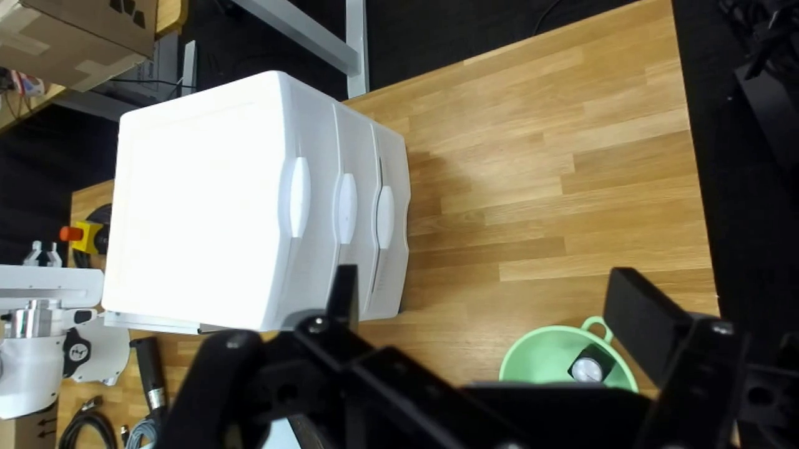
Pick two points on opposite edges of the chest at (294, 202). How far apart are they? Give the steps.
Actual size ≈ 41.8 cm
Edges: (113, 202), (409, 202)
Apparent size = 409 - 113 = 296 px
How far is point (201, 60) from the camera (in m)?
2.31
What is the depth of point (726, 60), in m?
1.16
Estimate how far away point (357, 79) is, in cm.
169.7
